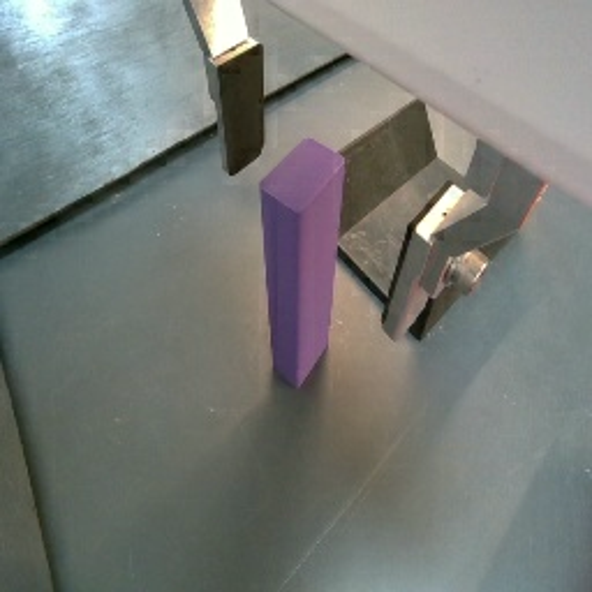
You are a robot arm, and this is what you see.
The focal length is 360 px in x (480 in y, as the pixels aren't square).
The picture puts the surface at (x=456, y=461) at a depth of 19.0 centimeters.
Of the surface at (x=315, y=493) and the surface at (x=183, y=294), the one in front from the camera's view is the surface at (x=315, y=493).
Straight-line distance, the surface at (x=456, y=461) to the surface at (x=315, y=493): 7.6 centimeters.
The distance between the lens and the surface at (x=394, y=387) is 21.1 centimeters.
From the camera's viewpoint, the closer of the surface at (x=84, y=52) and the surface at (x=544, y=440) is the surface at (x=544, y=440).
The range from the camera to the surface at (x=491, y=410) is 20.3 centimeters.
